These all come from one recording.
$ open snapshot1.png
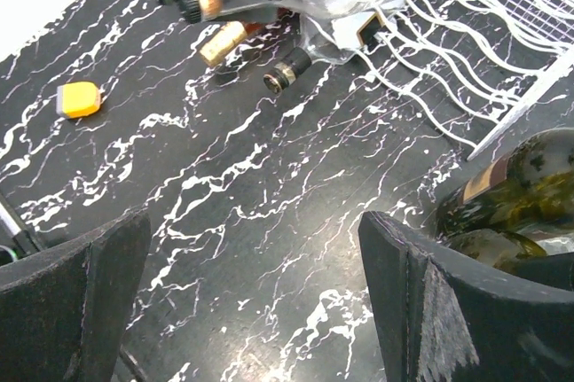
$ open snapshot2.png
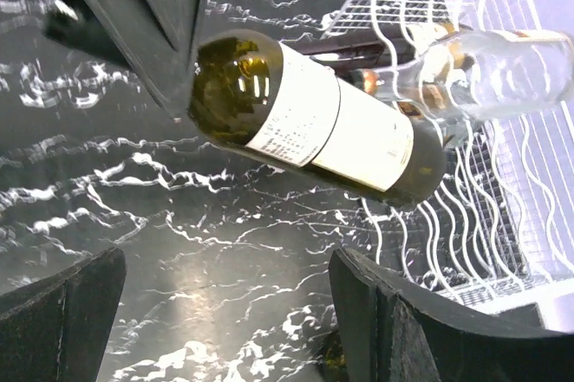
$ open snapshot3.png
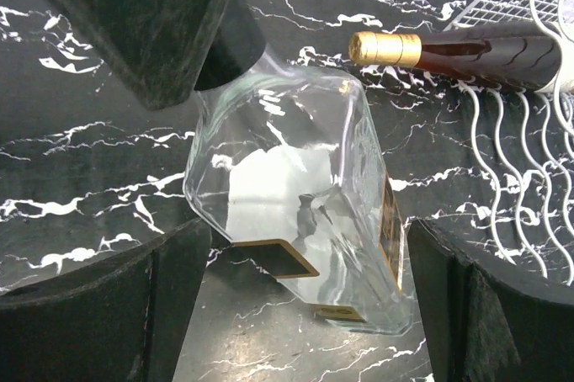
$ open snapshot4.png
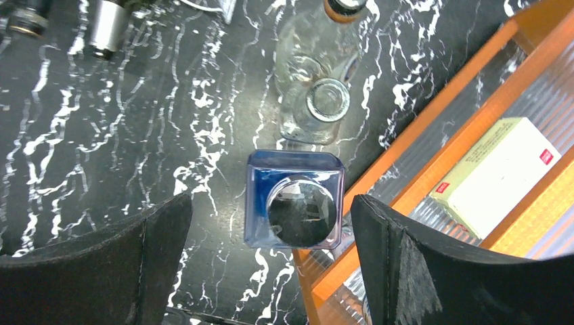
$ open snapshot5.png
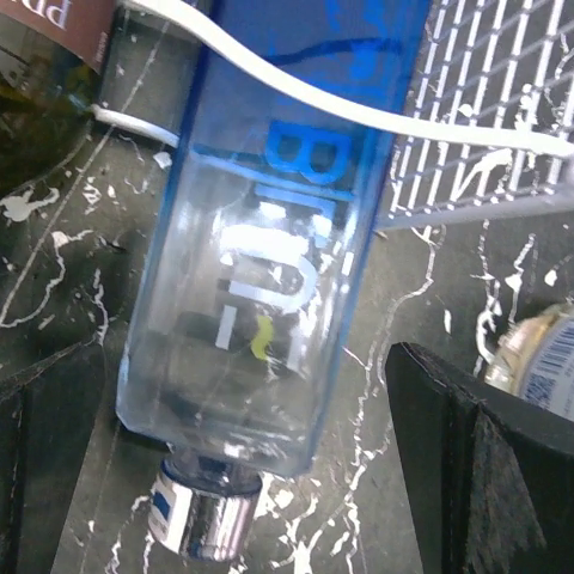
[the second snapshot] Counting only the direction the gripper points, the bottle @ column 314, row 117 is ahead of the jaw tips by 0.10 metres.
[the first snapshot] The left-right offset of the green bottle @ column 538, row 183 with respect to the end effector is 0.19 metres right.
